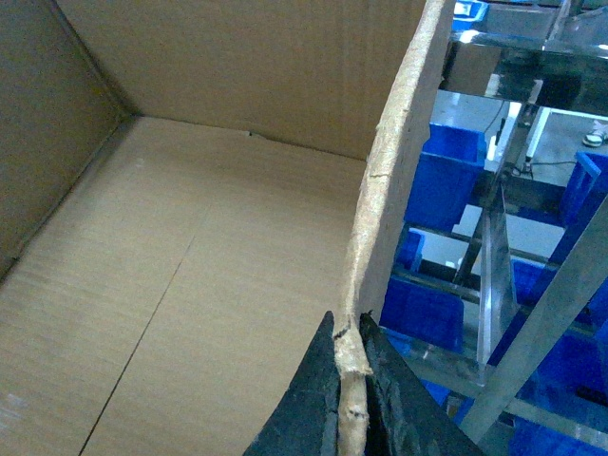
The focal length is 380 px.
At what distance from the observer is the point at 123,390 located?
0.252 m

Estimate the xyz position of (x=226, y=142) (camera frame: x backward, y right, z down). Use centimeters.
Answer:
(-34.9, -7.7, -8.5)

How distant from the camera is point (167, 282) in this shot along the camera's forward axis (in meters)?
0.289

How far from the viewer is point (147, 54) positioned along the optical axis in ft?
1.004

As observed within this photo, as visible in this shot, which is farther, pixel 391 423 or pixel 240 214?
pixel 240 214

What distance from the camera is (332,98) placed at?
0.277 meters

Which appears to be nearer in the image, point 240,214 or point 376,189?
point 376,189

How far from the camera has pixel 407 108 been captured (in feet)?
0.322

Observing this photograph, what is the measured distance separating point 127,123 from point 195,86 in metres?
0.101

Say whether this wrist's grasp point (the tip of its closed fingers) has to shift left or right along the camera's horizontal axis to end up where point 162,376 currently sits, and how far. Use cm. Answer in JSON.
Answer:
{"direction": "left", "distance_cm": 10.8}

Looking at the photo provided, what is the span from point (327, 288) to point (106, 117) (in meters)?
0.269

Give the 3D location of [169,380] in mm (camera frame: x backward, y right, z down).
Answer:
(-253, -94, 97)

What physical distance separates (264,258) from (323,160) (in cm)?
10.2

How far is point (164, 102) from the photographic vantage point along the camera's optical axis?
1.154 feet

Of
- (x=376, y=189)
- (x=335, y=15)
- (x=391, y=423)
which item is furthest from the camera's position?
(x=335, y=15)

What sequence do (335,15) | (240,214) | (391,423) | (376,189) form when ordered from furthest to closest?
(240,214), (335,15), (376,189), (391,423)

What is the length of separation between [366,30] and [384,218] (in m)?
0.173

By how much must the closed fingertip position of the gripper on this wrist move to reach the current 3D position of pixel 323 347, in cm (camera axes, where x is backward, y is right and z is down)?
(2.2, -0.6, 0.1)

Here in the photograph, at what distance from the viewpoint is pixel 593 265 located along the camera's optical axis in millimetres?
322

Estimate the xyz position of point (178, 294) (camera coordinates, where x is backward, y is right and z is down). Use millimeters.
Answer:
(-283, -99, 45)

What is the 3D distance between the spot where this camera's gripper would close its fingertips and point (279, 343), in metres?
0.169

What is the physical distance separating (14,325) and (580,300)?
46.7cm

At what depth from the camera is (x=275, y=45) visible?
0.254m

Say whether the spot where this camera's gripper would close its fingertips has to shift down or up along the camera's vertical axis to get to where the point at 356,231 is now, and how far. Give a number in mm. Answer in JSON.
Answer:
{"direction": "up", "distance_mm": 24}

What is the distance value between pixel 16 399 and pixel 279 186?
9.36 inches

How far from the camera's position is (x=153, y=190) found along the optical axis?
33.4 centimetres
